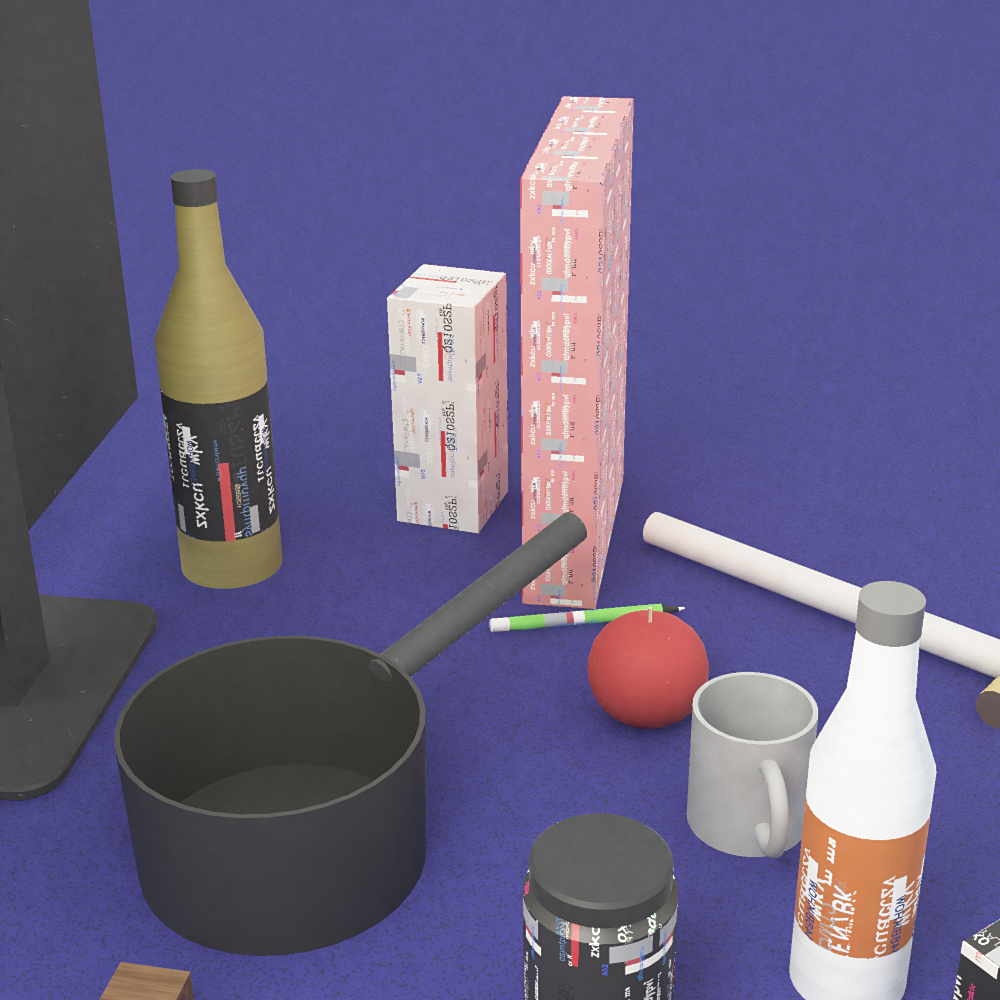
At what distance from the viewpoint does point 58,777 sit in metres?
1.001

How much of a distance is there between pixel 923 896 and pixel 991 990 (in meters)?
0.139

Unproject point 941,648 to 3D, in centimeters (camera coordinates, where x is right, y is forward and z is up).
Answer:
(29.8, 110.6, -10.0)

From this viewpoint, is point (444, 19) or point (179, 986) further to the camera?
point (444, 19)

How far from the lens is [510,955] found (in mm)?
874

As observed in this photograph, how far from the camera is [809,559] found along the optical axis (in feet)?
4.067

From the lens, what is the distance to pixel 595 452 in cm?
112.0

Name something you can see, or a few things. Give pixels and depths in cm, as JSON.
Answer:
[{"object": "mug", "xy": [749, 772], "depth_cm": 91.4}, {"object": "bottle", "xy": [866, 814], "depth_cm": 77.2}]

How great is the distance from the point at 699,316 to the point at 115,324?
25.61 inches

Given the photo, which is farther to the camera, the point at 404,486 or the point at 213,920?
the point at 404,486

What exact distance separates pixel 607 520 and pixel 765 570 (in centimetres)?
12.5

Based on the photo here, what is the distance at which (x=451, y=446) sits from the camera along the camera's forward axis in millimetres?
1251

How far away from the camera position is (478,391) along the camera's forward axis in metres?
1.228

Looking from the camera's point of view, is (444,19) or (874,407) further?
(444,19)

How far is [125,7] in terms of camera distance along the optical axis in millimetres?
3084

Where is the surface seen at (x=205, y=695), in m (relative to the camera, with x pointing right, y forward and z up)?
(-0.175, 0.974, -0.116)

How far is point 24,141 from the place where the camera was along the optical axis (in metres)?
1.085

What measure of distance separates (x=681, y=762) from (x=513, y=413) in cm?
52.5
